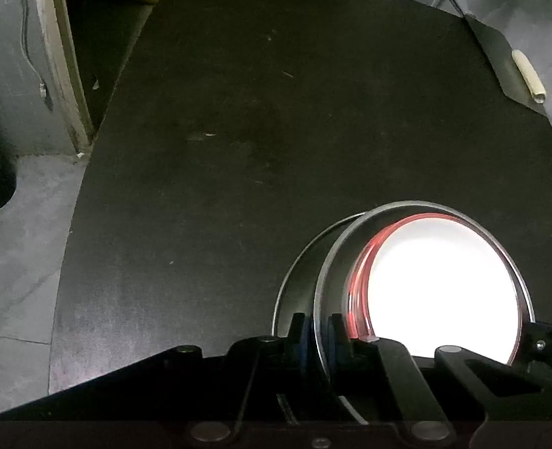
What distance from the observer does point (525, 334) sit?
154mm

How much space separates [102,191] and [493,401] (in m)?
0.24

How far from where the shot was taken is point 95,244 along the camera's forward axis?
213mm

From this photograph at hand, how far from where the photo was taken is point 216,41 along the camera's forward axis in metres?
0.31

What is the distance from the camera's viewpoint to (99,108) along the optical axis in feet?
3.52

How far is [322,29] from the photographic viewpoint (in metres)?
0.35

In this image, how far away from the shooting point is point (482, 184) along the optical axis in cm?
29.1

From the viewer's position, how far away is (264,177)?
0.25m

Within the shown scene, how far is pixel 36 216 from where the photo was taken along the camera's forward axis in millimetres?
974

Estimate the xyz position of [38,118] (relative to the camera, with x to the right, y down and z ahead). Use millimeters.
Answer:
(-708, -310, 915)

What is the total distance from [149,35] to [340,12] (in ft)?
0.70

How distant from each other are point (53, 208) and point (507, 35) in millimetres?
1188

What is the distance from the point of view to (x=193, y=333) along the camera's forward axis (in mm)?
200

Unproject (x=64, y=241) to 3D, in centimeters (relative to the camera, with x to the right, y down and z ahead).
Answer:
(-61.1, 4.6, 95.6)

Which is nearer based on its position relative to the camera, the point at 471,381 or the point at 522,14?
the point at 471,381

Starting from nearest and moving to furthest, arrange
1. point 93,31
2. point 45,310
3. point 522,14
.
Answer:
point 522,14, point 45,310, point 93,31

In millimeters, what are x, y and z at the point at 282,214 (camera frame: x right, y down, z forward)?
(4, -7, 244)

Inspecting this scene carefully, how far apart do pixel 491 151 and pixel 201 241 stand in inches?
10.95

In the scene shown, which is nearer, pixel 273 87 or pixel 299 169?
pixel 299 169

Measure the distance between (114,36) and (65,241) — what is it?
903mm

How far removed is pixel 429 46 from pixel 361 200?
256 millimetres

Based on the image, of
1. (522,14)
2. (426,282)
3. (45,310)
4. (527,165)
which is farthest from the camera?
(45,310)

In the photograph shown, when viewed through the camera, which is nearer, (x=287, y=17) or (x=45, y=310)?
(x=287, y=17)
